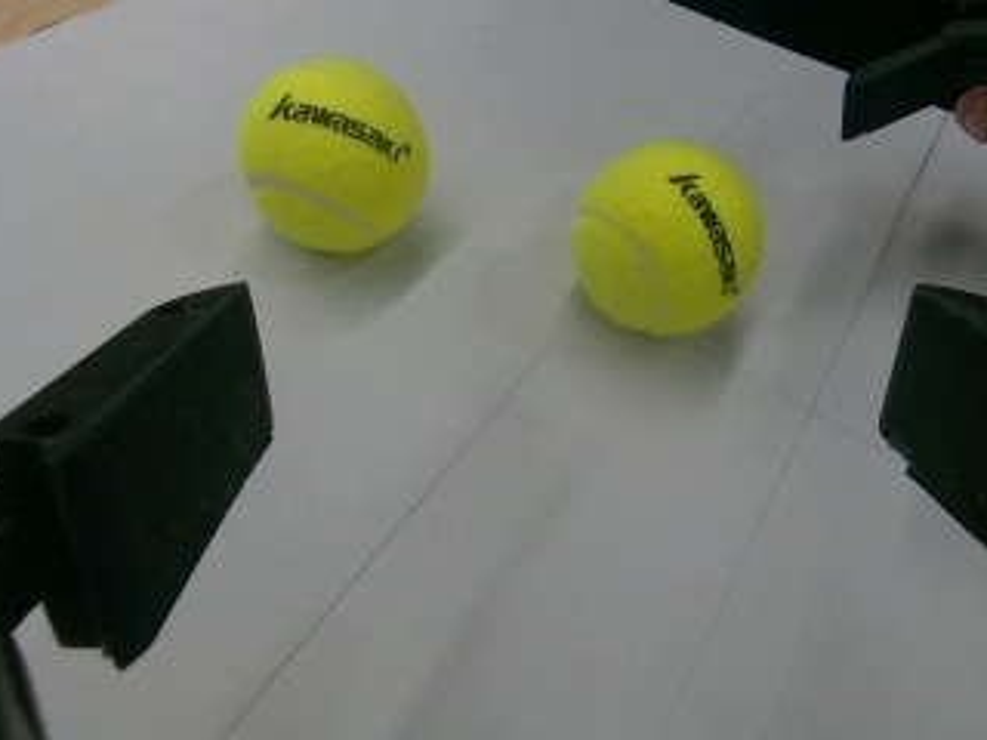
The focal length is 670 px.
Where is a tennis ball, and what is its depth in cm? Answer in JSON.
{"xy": [331, 131], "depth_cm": 21.3}
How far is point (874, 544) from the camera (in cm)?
21.5
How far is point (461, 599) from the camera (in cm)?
18.9
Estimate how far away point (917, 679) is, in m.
0.191
